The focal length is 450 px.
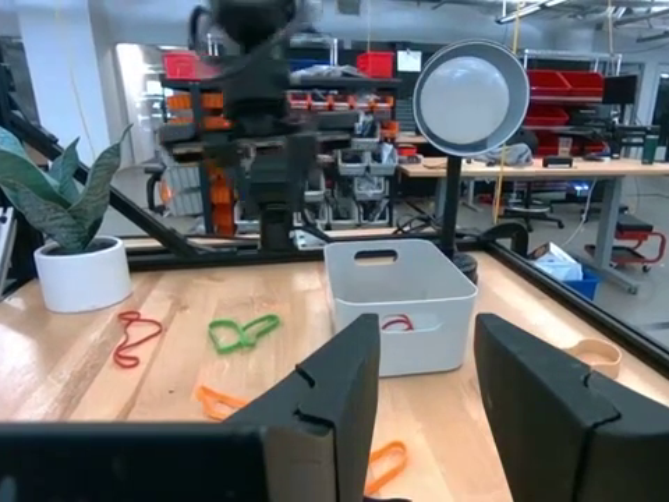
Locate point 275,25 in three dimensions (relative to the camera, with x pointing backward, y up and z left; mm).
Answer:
(-400, 196, 50)

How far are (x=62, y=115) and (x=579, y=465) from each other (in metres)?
5.772

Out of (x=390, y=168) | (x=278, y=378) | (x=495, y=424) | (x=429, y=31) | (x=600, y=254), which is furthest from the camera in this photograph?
(x=429, y=31)

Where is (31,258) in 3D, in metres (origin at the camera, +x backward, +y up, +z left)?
(-0.699, -0.011, 0.437)

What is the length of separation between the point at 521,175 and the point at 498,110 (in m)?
2.105

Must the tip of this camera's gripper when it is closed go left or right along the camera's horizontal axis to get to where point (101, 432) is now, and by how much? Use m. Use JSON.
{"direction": "left", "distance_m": 0.040}

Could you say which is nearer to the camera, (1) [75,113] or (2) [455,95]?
(2) [455,95]

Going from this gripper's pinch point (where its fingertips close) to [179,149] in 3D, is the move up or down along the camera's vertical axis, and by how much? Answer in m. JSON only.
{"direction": "up", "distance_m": 0.112}

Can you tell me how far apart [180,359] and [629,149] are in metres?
3.338

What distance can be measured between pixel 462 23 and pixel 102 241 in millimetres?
4967

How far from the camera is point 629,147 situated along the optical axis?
9.430 ft

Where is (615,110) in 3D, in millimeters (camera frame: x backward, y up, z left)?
(-3660, 1217, -2433)

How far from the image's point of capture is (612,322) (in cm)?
47.9

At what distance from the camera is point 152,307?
1.982ft

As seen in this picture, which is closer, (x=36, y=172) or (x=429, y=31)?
(x=36, y=172)

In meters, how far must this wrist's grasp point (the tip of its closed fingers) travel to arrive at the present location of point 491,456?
0.271

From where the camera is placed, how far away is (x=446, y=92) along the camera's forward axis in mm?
501

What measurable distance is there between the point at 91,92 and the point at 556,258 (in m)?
4.777

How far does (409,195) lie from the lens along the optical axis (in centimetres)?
311.7

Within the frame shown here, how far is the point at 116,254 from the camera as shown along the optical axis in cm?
61.1

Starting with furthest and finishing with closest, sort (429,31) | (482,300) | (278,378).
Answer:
1. (429,31)
2. (482,300)
3. (278,378)

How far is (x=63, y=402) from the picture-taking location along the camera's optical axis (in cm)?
41.5

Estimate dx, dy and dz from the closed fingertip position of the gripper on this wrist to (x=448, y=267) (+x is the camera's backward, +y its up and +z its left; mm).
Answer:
(-388, 1, -106)

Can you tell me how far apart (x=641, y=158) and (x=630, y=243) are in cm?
70.2

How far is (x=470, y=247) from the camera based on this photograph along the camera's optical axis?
0.787 m

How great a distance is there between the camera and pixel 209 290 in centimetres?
65.0

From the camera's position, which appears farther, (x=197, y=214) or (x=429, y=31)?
(x=429, y=31)
